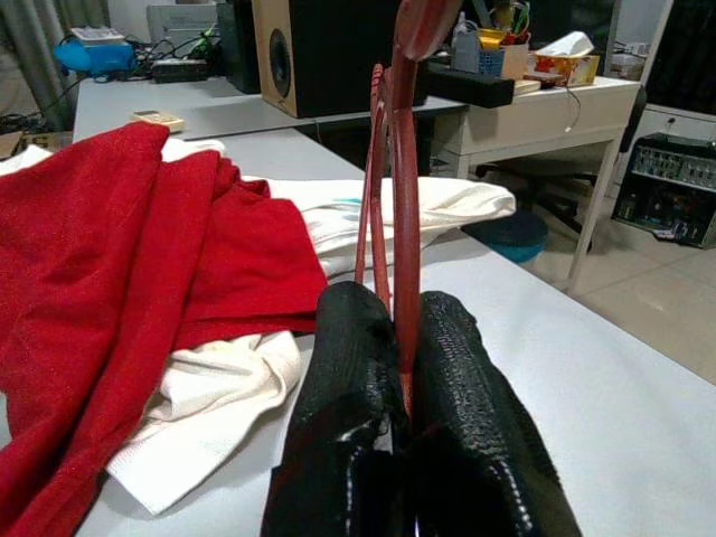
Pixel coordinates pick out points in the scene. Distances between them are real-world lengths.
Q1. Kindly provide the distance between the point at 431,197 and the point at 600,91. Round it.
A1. 86 cm.

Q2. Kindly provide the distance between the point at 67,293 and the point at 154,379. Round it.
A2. 6 cm.

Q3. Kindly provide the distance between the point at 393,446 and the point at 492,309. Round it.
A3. 27 cm.

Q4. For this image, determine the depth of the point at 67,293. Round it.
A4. 23 cm.

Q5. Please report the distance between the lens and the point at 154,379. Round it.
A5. 22 cm.

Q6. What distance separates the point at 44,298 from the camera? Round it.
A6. 22 cm.

